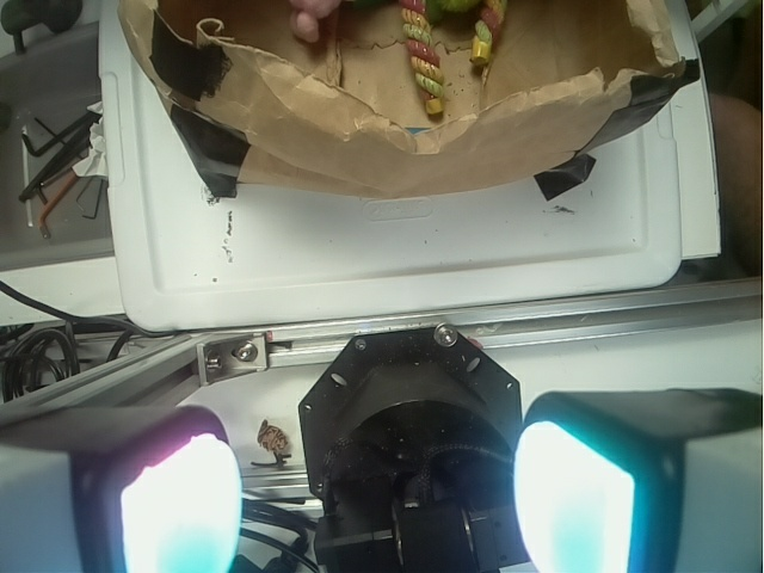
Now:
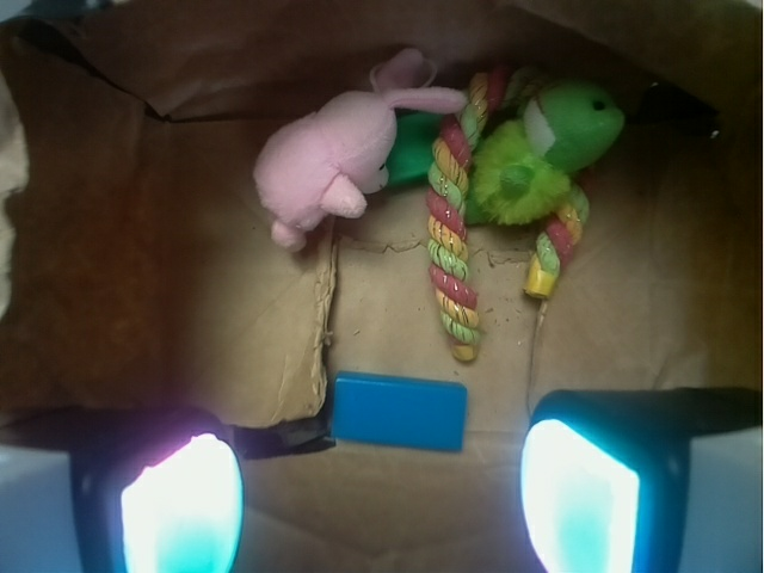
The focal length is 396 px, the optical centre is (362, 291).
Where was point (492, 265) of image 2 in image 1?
[448, 53]
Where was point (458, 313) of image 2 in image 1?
[428, 69]
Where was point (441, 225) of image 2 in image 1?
[410, 11]
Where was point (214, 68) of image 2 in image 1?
out of view
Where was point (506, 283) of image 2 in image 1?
[459, 64]
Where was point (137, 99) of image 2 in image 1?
out of view
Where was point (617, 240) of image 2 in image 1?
[531, 28]
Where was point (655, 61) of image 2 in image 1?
out of view
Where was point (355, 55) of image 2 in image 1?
out of view
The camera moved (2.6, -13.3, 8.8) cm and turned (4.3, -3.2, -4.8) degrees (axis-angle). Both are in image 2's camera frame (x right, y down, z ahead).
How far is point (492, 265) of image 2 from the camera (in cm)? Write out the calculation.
Match in image 1: (448, 53)
Lens distortion: too large to triangulate
Depth by eye ≈ 19.8 cm
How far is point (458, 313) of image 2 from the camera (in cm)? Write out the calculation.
Match in image 1: (428, 69)
Lens distortion: small
With the camera's turn undone = (428, 69) rotated by (-4.3, 3.2, 4.8) degrees = (465, 111)
Shift in y = 111 − 313 = -202 px
Pixels from centre = 111 − 291 = -180 px
Depth = (focal length × move down − pixels from centre × move ahead) ÷ shift = (396 × (-13.3) − (-180) × 8.8) ÷ (-202) = (-5266.8 − (-1584)) ÷ (-202) = -3682.8 ÷ (-202) = 18.2 cm
